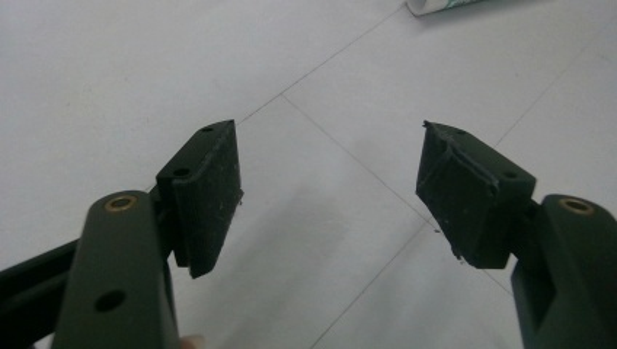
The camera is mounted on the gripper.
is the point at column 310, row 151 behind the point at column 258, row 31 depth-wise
No.
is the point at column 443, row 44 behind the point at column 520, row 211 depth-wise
Yes.
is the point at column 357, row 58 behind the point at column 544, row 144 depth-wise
Yes.
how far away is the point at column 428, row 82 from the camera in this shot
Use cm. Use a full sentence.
From the lens, the point at column 428, row 82 is about 16.3 centimeters away.
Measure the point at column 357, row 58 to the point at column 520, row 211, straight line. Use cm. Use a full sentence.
Going straight from the point at column 357, row 58 to the point at column 520, row 211 covers 12.2 centimeters.
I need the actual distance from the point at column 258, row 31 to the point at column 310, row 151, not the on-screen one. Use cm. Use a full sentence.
Taking depth into account, the point at column 258, row 31 and the point at column 310, row 151 are 8.5 centimeters apart.
